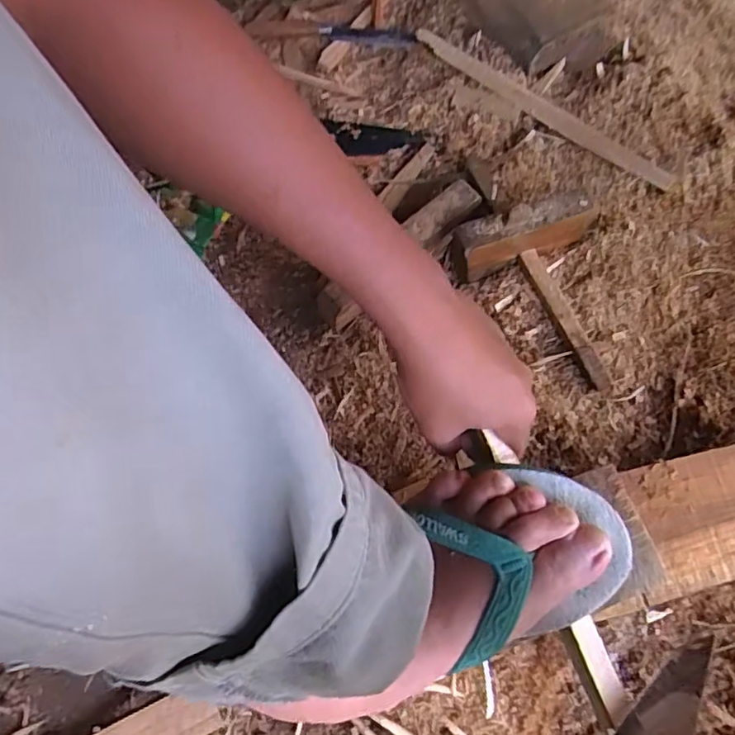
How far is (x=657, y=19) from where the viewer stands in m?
0.741

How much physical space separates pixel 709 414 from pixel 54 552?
52.3cm

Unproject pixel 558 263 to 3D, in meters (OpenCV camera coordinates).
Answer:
(0.189, -0.103, 0.599)

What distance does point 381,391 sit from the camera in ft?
1.893

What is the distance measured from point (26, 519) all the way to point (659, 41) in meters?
0.820

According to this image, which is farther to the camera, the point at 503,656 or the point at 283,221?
the point at 503,656

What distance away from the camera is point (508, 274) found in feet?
1.918

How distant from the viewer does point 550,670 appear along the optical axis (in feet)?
1.510

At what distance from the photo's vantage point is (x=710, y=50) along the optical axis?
710 mm

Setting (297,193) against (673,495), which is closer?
(297,193)

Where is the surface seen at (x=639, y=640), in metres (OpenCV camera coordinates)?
(0.210, 0.210, 0.468)

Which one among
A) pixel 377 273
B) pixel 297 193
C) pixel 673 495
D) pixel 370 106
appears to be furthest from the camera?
pixel 370 106

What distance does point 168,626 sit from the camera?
0.206 meters

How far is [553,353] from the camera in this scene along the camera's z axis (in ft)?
1.840

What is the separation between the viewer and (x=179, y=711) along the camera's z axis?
46.7cm

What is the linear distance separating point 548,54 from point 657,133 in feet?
0.478

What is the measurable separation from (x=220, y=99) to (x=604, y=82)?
0.527m

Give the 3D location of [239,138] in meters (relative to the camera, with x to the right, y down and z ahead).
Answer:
(-0.058, -0.104, 0.277)

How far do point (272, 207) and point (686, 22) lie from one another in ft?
2.319

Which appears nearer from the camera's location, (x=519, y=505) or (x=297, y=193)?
(x=297, y=193)

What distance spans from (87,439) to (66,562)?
35 mm

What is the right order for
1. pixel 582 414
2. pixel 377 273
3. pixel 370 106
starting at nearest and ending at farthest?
pixel 377 273 → pixel 582 414 → pixel 370 106

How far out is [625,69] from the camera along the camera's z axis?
0.648 m
